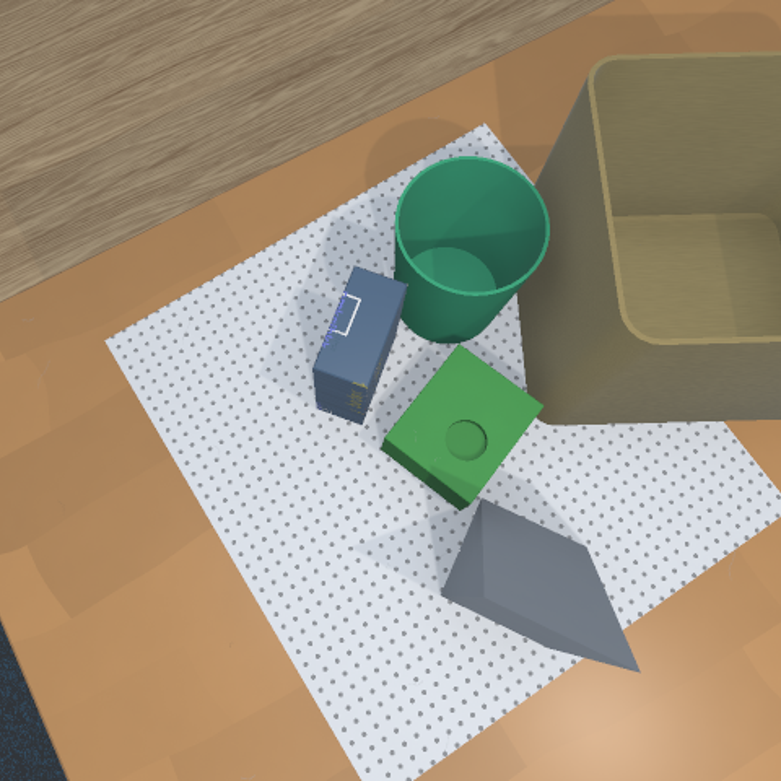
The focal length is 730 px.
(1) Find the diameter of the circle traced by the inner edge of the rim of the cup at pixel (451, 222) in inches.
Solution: 3.1 in.
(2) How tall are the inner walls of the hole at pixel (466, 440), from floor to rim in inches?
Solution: 0.2 in.
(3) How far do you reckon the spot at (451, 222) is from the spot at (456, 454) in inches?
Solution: 5.9 in.
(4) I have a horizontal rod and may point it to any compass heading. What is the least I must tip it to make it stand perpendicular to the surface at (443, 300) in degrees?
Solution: 4°.
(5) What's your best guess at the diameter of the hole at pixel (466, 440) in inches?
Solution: 1.0 in.
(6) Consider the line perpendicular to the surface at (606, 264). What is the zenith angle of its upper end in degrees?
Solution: 88°.
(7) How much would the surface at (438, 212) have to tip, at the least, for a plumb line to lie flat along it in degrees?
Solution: 4°.
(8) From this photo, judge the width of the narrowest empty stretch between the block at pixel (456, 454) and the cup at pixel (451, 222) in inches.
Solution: 0.4 in.
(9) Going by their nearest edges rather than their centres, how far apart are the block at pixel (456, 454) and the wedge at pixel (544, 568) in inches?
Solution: 0.2 in.
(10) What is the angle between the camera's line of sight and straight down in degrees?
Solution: 16°.
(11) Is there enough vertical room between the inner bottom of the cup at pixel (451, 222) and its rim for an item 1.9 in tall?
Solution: Yes.
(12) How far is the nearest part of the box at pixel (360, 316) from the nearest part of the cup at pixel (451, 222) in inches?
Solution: 0.2 in.
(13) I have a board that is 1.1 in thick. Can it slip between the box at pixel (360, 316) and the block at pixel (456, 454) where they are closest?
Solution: No.
